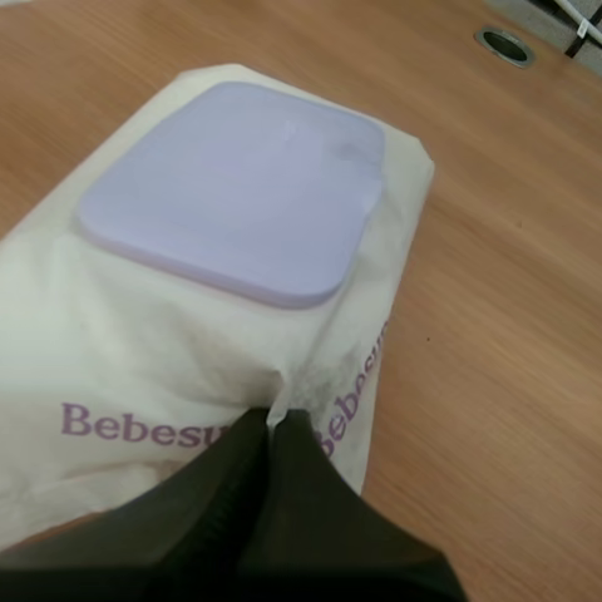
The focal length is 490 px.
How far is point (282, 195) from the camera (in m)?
0.139
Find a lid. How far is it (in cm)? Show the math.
Pixel: (247, 197)
Opposite edges: (129, 150), (364, 225)
Apparent size = √((364 − 129)² + (225 − 150)²) = 247 px
Real size ≈ 6.8 cm
Distance from the camera = focal length × real size / apparent size = 490 × 6.8 / 247 = 13.5 cm
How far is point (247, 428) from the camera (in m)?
0.107
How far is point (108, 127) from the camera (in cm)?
24.9
